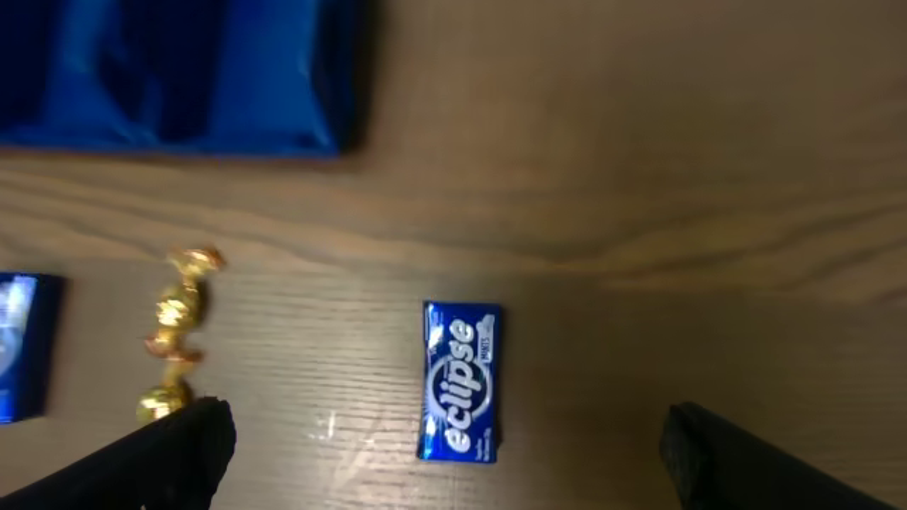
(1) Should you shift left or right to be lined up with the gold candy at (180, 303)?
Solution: Left, judging by the image.
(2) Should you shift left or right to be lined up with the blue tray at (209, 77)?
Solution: Left, judging by the image.
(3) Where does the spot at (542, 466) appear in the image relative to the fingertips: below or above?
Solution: The spot at (542, 466) appears below the fingertips in the image.
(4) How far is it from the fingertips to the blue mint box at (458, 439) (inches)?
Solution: 5 inches.
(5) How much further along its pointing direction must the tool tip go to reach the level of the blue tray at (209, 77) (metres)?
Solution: It's 0.21 metres.
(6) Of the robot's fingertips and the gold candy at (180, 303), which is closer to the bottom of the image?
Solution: The robot's fingertips are closer to the bottom edge than the gold candy at (180, 303).
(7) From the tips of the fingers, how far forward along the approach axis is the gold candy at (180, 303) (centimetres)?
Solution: Close to 13 centimetres.
